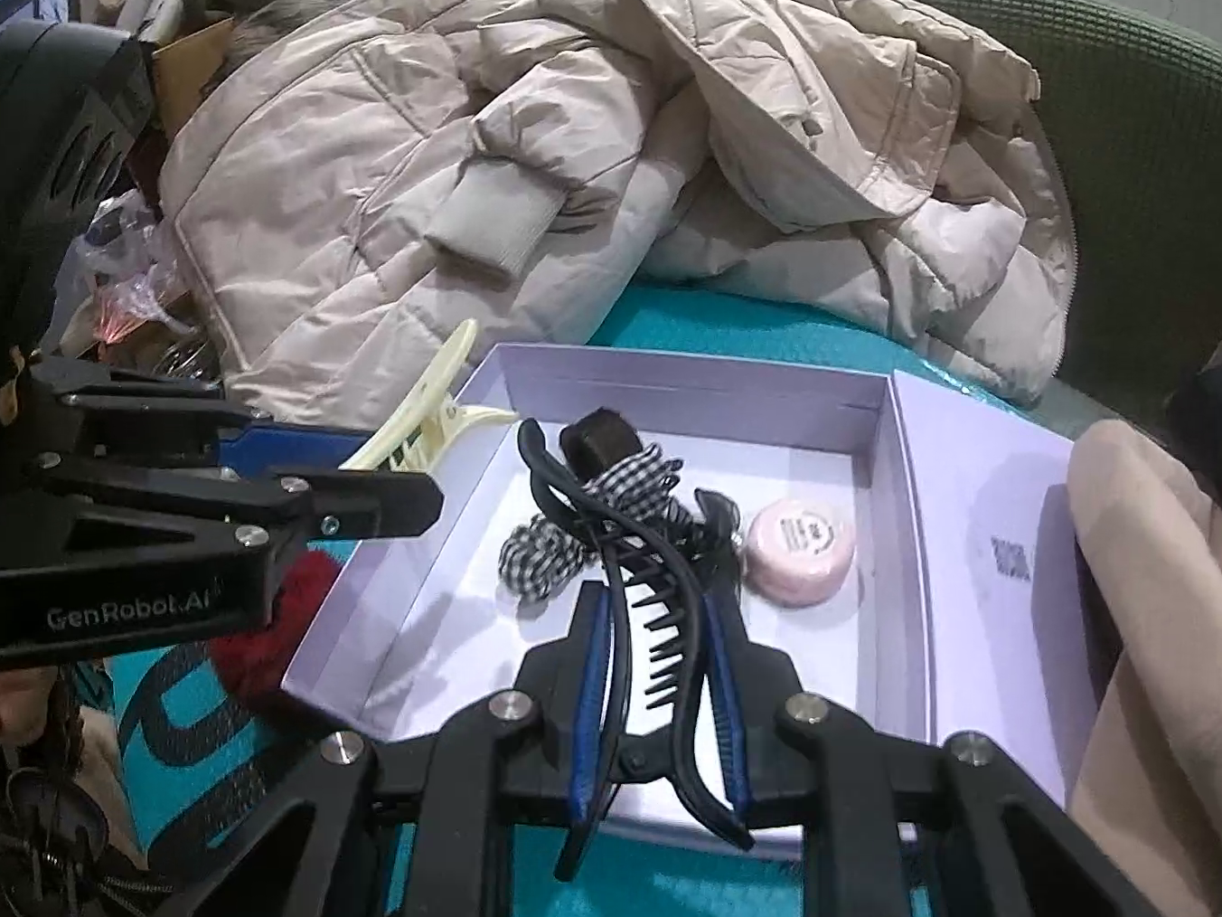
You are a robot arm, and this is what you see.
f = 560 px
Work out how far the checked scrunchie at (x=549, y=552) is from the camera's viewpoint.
23.7 cm

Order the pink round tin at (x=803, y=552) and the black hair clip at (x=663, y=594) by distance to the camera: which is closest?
the black hair clip

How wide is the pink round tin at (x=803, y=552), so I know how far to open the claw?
5.1 cm

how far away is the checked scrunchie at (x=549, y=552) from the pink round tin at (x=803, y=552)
11.1 cm

